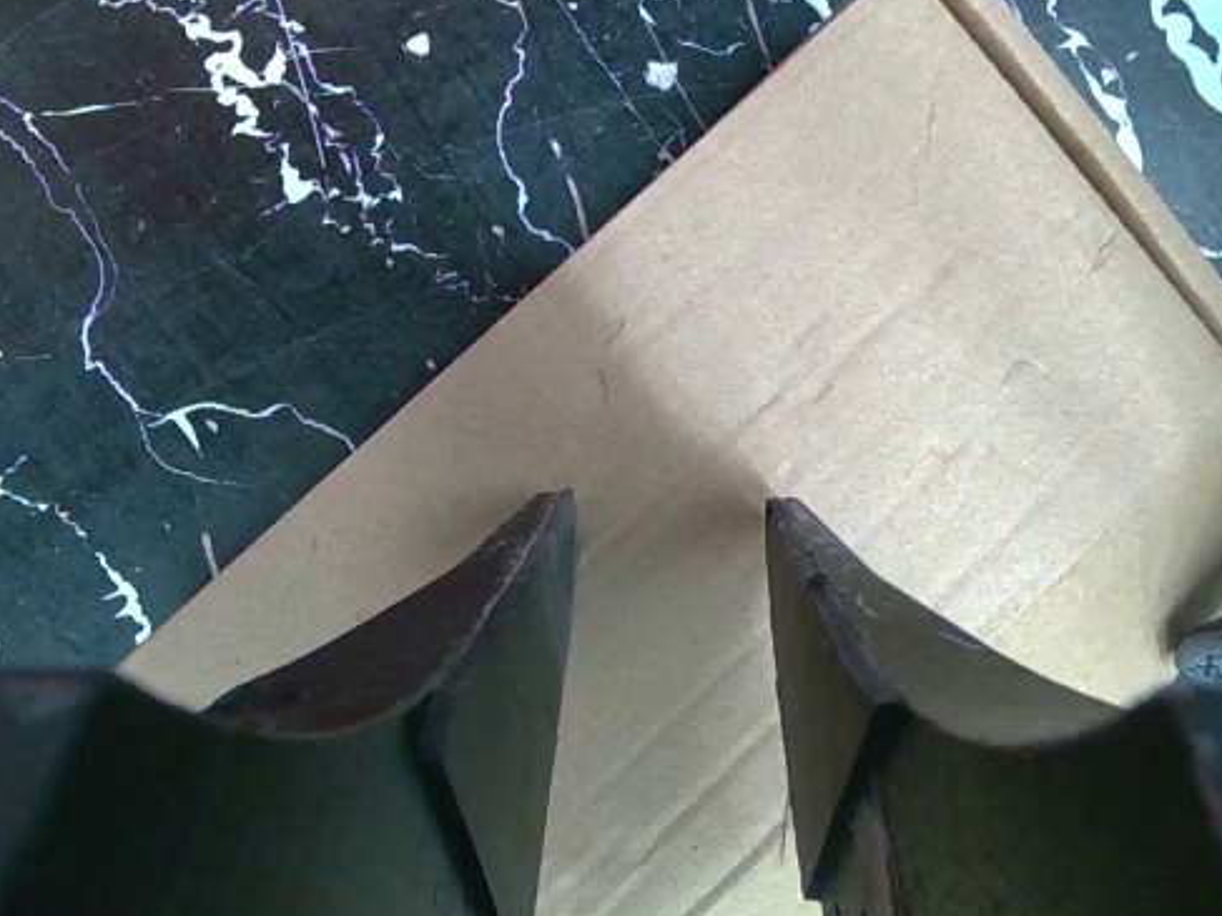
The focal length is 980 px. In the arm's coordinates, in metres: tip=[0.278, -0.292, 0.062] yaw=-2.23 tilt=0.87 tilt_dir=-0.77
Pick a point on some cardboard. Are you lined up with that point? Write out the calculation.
Cardboard: at (904, 302)
Spot straight below the gripper: (667, 518)
Error right in the picture ≈ 0.037 m
Error up in the picture ≈ 0.034 m
Picture right, in the arm's axes = (cos(yaw), sin(yaw)) = (cos(-2.23), sin(-2.23)) = (-0.612, -0.790)
Picture up, in the arm's axes = (-sin(yaw), cos(yaw)) = (0.790, -0.612)
Move = error right × picture right + error up × picture up = 0.037 × (-0.612, -0.790) + 0.034 × (0.790, -0.612) = (0.004, -0.050) m
Target = tip + move = (0.278, -0.292) + (0.004, -0.050) = (0.282, -0.342) m
Length of the move = √(0.004² + (-0.050)²) = 0.050 m
Lined up (within 0.02 m)? 0.050 ≥ 0.02, so no
